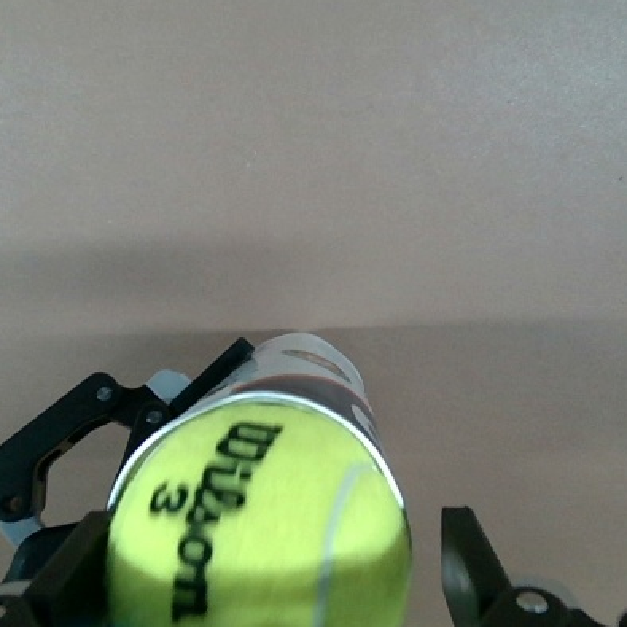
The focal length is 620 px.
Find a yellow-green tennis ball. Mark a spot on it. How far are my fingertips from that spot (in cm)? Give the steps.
Where the fingertips would meet: at (281, 525), depth ≈ 16.4 cm
Yellow-green tennis ball: at (260, 554), depth ≈ 12.4 cm
Forward = object depth − fingertip depth = 12.4 − 16.4 = -4.0 cm
Right of the fingertips ≈ -0.2 cm
Down from the fingertips ≈ -0.9 cm
Total distance = √(forward² + right² + down²) = √((-4.0)² + (-0.2)² + (-0.9)²) = 4.1 cm
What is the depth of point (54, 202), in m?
0.34
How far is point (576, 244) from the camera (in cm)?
32.9
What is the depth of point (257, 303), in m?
0.35
